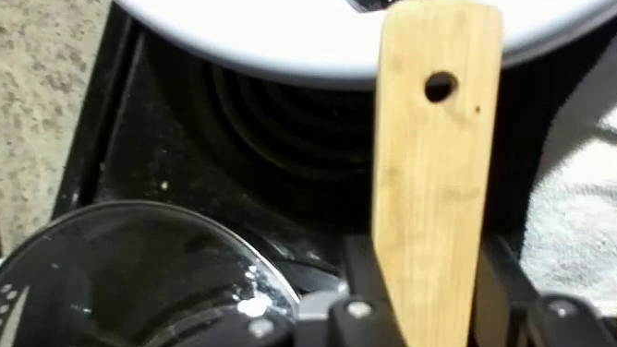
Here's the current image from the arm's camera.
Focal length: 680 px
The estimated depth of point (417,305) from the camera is sixteen centimetres.
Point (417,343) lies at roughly sixteen centimetres from the camera.
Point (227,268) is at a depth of thirty-four centimetres.
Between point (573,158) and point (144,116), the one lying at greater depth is point (144,116).
